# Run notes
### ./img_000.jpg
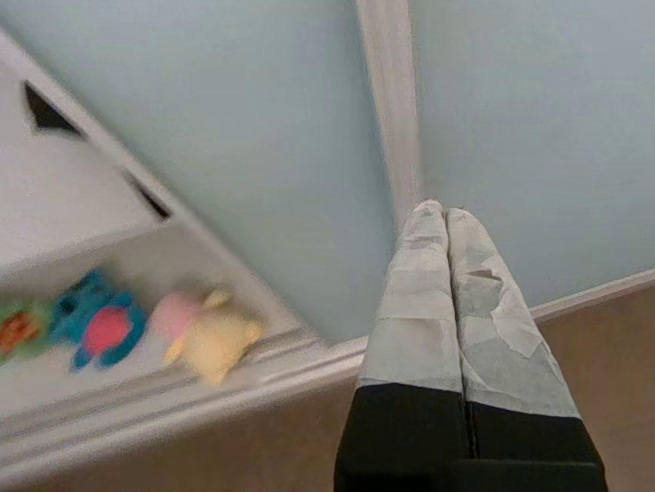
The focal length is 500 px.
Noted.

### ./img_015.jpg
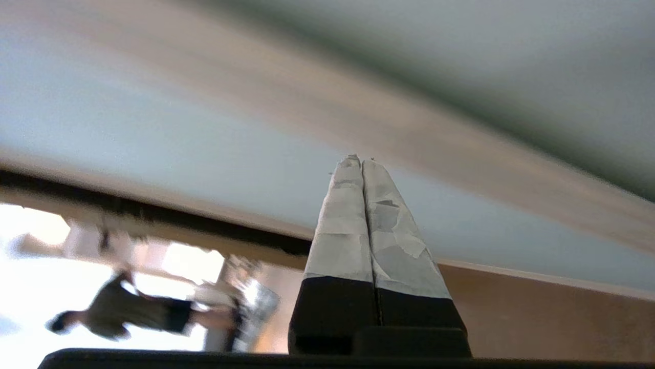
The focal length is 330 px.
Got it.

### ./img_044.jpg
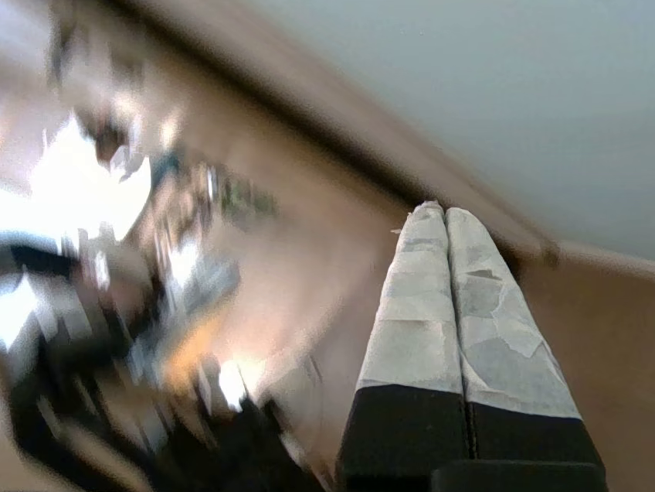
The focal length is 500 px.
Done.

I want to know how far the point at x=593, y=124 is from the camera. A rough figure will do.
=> Roughly 520 millimeters.
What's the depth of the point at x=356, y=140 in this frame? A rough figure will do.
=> Roughly 962 millimeters.
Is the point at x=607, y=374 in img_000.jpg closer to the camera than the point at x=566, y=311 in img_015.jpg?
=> No.
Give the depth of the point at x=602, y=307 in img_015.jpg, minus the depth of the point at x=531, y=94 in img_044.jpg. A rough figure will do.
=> 166 millimeters.
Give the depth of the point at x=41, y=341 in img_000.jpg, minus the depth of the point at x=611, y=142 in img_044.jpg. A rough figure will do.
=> 430 millimeters.
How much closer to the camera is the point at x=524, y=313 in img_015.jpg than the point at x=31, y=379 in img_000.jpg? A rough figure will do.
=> 154 millimeters.
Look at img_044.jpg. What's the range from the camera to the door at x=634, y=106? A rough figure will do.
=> Roughly 450 millimeters.
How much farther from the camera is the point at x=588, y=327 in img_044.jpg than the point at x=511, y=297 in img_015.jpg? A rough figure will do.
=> 148 millimeters.
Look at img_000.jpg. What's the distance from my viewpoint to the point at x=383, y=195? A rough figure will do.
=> Roughly 440 millimeters.
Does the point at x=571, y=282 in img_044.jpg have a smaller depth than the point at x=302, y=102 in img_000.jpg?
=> No.
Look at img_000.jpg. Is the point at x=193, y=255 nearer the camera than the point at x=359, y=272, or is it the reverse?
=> The point at x=359, y=272.
